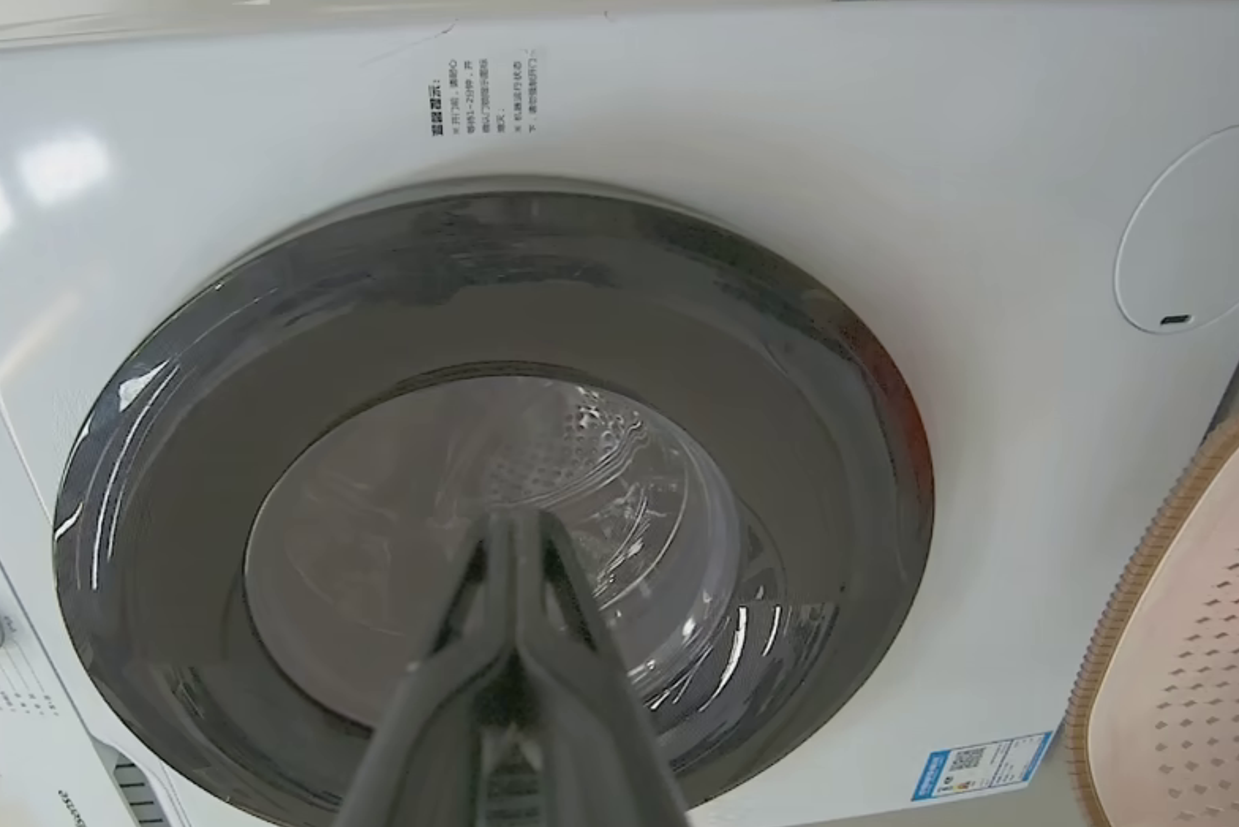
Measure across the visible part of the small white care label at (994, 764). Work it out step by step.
Actual span ≈ 9.7 cm
Opposite edges: (918, 778), (1042, 756)
Span in pixels = sqrt((1042 - 918)^2 + (778 - 756)^2) = 126 px
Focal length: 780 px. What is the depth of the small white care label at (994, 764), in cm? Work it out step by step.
Depth = focal length * actual span / span in pixels = 780 * 9.7 / 126 = 60.0 cm
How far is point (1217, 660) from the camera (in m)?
0.380
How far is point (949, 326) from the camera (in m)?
0.379
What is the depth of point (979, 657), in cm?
51.4
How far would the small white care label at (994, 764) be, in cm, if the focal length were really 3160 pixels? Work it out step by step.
Depth = focal length * actual span / span in pixels = 3160 * 9.7 / 126 = 243.3 cm
